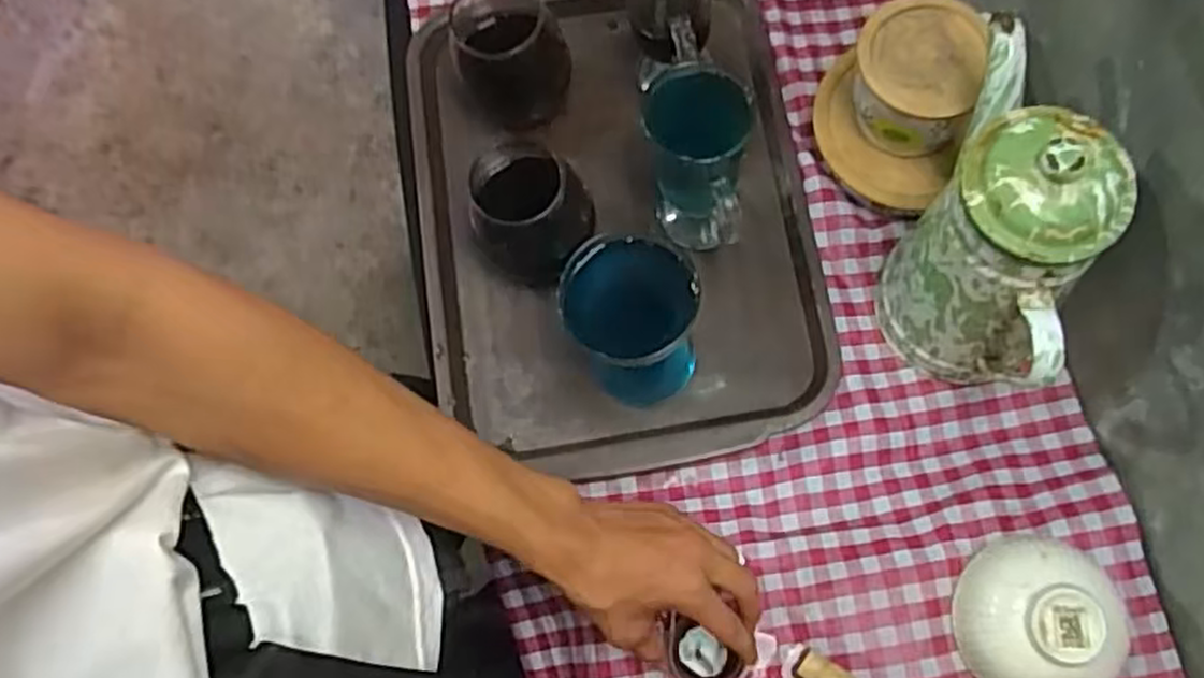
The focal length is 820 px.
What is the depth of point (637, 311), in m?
0.537
